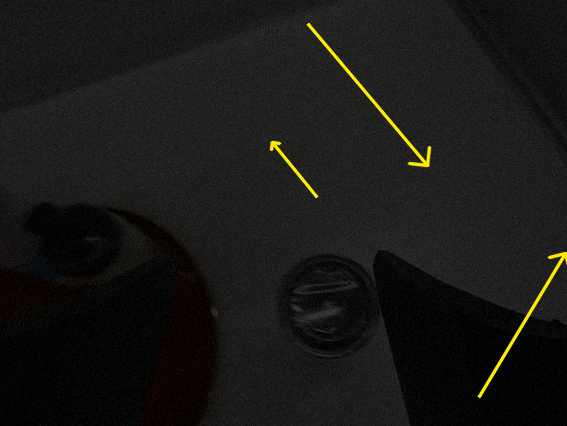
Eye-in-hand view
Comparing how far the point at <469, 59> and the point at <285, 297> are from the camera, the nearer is the point at <285, 297>.
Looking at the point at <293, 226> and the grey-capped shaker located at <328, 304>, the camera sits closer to the grey-capped shaker located at <328, 304>.
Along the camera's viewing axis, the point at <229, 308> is 35 centimetres out.
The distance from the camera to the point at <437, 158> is 38 centimetres.
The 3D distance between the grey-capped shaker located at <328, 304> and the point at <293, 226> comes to 17 centimetres.
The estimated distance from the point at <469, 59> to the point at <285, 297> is 39 centimetres.
